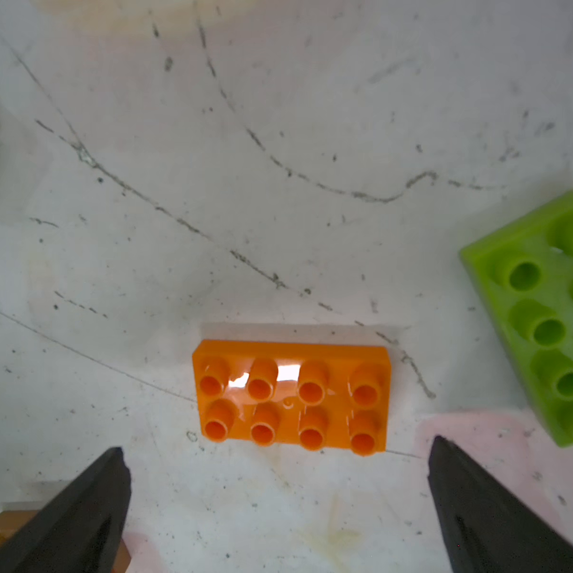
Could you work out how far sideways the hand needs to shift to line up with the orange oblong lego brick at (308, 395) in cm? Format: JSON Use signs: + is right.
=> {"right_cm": 0.9}
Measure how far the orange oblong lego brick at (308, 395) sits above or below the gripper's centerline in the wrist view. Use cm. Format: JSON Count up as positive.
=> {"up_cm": 1.3}
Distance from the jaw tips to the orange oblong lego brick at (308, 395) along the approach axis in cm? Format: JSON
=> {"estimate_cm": 1.2}
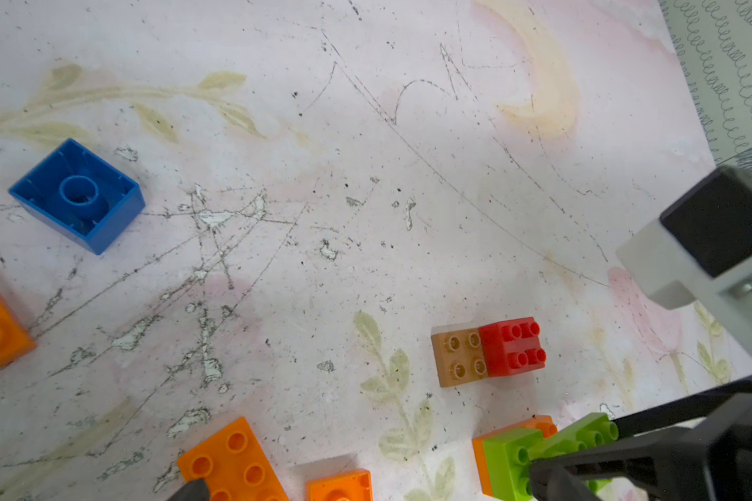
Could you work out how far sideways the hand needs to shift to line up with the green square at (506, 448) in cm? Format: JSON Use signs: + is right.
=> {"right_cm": 7.2}
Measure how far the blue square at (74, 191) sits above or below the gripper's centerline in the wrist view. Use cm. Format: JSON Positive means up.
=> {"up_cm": 5.7}
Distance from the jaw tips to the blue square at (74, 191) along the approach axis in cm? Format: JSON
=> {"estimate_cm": 9.4}
